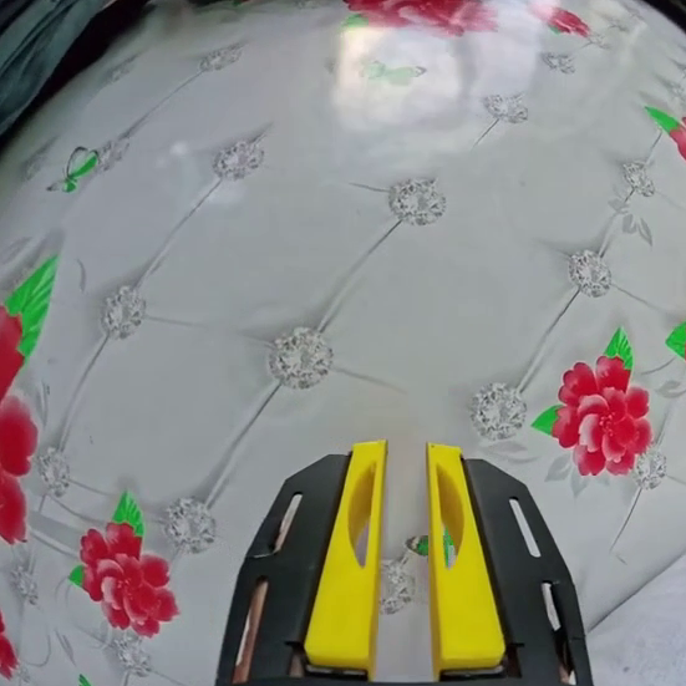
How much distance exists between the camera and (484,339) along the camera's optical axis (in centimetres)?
21.4

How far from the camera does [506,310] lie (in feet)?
0.71

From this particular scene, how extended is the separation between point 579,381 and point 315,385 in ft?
0.58

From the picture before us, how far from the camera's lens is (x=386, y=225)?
9.18 inches

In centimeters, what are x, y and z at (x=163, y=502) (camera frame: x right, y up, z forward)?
(-12.5, -9.6, 20.6)

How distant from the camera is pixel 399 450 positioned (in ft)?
0.66

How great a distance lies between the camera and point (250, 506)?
0.661ft

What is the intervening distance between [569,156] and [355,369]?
252 mm

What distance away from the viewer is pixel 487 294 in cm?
22.0

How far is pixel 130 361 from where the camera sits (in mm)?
226

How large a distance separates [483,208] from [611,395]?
162 mm

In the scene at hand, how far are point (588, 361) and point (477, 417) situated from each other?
0.09m

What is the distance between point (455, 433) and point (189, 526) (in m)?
0.18

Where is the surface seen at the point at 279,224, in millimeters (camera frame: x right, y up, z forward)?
(-44, 80, 237)

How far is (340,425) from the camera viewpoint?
0.21 meters

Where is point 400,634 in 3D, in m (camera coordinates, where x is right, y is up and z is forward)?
(0.030, -0.186, 0.172)

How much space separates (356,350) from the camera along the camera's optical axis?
217 mm

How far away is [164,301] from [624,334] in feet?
1.07
